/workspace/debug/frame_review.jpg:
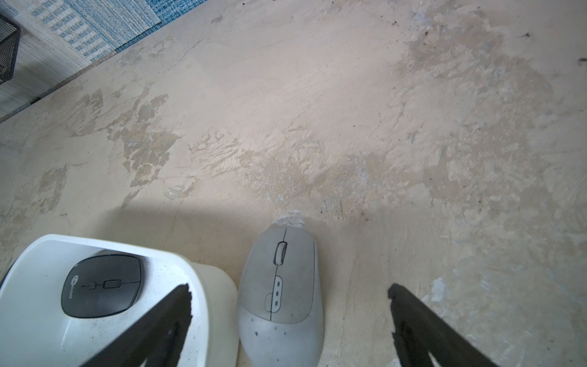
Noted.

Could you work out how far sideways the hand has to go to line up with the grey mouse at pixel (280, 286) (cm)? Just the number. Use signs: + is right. -0.8
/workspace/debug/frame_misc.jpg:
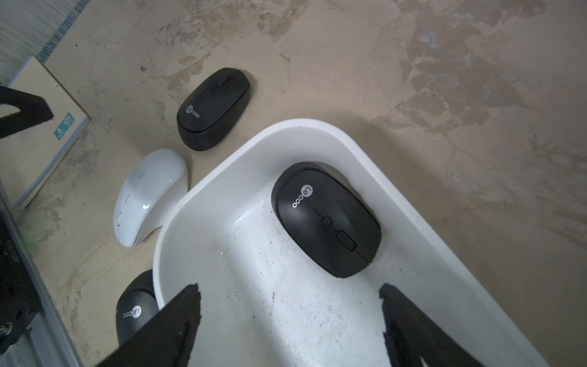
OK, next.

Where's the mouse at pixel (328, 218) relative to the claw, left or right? right
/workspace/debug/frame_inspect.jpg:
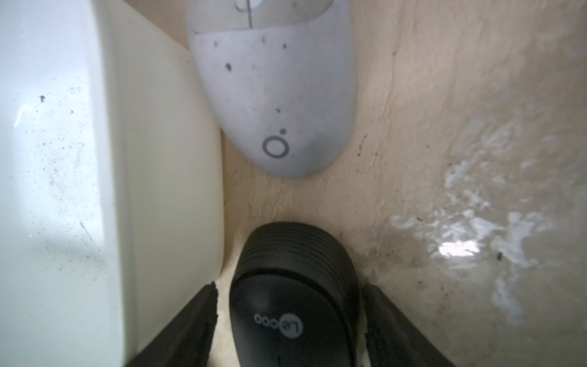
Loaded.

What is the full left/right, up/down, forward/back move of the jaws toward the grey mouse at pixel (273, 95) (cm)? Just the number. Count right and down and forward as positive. -0.6, -8.1, 1.5
